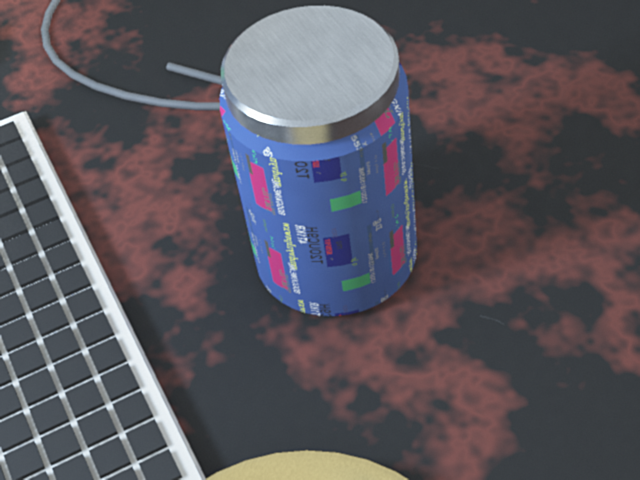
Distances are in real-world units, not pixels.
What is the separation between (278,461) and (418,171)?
213 millimetres

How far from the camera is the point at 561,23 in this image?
72.7 cm

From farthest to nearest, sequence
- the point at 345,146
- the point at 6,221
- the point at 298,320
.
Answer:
the point at 6,221 > the point at 298,320 > the point at 345,146

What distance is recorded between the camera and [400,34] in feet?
2.414

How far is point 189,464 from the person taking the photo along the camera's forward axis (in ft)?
1.743

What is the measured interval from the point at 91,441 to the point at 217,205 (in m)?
0.172

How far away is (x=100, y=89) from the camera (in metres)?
0.726

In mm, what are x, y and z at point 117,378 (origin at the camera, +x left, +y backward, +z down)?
(103, -563, 70)

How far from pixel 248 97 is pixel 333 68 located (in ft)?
0.135

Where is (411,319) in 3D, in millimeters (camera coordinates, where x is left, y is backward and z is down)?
(-49, -589, 42)

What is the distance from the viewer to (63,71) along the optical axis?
2.438ft

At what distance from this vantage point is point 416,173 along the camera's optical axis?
65.5 centimetres

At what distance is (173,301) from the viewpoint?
2.010 ft

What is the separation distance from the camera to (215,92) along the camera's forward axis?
718 millimetres

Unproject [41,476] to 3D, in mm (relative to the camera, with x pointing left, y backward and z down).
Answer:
(133, -532, 113)

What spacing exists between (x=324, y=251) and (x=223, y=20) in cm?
27.7

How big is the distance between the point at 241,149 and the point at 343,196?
52 millimetres

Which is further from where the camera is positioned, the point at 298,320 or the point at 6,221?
the point at 6,221

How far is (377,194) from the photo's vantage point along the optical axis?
0.528 m

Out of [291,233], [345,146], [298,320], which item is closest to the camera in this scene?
[345,146]

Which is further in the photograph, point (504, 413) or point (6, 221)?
point (6, 221)

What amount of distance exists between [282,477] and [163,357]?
108 millimetres

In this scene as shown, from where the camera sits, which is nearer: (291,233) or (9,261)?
(291,233)
